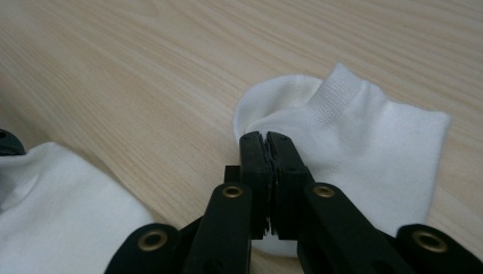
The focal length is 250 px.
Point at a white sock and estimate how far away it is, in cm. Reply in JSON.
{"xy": [368, 139], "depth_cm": 10.8}
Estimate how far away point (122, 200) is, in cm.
12.3
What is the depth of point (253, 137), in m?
0.098
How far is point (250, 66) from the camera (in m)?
0.158
